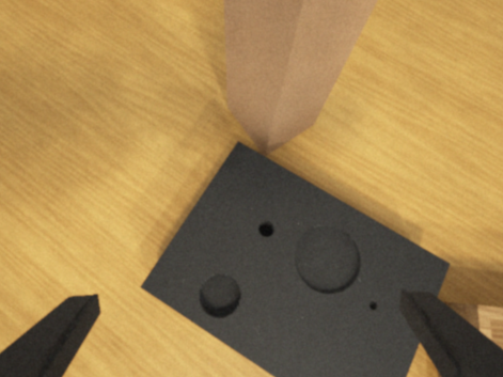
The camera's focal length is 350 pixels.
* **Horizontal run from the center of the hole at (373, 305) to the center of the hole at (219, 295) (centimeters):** 9.3
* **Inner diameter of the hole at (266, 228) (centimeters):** 1.0
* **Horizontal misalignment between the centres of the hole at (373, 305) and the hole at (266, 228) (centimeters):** 7.9
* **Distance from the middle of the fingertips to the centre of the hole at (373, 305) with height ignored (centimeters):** 8.1
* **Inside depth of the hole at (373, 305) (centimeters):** 0.4
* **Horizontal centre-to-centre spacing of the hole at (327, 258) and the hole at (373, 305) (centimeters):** 3.8
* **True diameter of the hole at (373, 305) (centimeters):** 0.5
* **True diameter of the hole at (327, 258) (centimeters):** 4.2
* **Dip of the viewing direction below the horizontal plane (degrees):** 75
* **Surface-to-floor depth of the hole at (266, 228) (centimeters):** 1.6
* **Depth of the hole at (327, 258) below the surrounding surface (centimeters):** 0.4
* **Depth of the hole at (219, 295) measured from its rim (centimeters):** 0.9
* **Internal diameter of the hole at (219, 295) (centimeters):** 2.5
